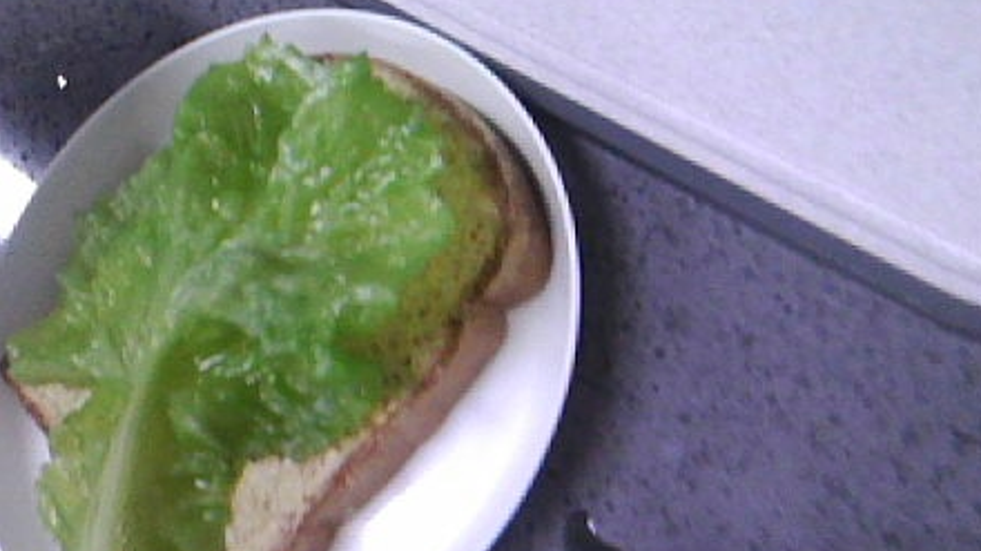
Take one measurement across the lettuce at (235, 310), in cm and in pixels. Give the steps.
Real span ≈ 14.0 cm
Endpoints: (51, 530), (413, 100)
Span in the image = √((413 - 51)² + (530 - 100)²) = 562 px
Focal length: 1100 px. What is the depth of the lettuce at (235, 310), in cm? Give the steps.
Distance = focal length · real span / span in the image = 1100 · 14.0 / 562 = 27.4 cm
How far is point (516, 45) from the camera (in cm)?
28.7
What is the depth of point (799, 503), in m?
0.23
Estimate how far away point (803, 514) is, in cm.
23.2
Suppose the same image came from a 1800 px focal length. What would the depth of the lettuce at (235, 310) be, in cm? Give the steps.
Distance = focal length · real span / span in the image = 1800 · 14.0 / 562 = 44.8 cm
